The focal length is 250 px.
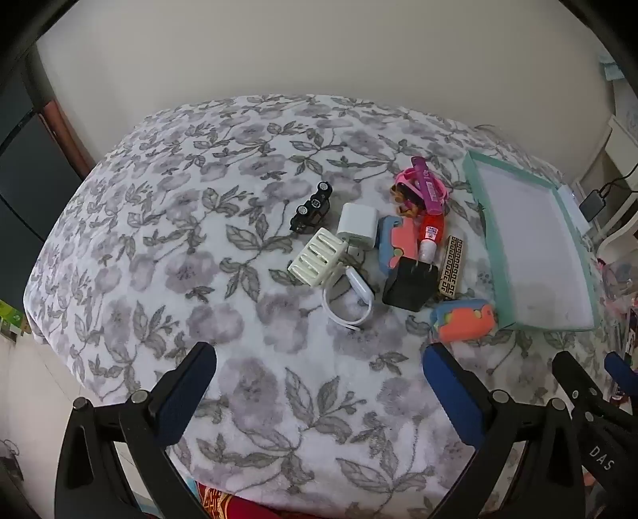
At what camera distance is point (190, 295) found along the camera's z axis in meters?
0.25

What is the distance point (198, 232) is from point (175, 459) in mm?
275

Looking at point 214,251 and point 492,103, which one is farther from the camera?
point 492,103

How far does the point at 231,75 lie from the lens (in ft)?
1.50

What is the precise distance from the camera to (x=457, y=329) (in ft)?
0.67

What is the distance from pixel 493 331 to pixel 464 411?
0.701 ft

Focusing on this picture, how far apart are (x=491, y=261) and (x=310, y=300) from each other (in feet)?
0.75

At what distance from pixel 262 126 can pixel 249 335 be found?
38.9 centimetres

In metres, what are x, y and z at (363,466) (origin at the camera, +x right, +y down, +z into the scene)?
(0.042, 0.174, 0.169)

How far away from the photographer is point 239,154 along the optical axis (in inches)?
14.33

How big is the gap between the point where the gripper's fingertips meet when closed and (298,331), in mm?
105

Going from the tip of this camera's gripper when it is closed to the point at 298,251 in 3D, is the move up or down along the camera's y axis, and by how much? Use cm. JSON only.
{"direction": "up", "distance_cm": 6.0}

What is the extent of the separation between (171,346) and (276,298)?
0.13 meters

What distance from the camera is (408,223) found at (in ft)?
0.86

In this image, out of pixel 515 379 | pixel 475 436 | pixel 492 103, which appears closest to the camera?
pixel 475 436

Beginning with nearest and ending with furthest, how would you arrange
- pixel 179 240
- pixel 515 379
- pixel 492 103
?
pixel 515 379, pixel 179 240, pixel 492 103

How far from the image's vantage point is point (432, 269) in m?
0.20

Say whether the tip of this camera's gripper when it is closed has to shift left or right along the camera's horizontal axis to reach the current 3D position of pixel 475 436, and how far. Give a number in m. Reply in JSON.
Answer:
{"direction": "right", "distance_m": 0.051}

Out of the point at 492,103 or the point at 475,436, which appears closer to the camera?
the point at 475,436

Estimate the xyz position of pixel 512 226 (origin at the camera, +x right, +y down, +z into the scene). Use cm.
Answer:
(29.6, -7.3, 28.0)

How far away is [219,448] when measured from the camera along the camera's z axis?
17.6cm

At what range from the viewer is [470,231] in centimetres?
27.9

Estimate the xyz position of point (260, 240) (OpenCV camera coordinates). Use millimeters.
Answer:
(-67, -40, 281)

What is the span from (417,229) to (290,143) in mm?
252

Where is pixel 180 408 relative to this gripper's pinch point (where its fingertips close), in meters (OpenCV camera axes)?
(-0.050, 0.014, -0.061)

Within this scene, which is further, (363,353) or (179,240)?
(179,240)

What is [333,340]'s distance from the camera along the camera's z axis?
227mm
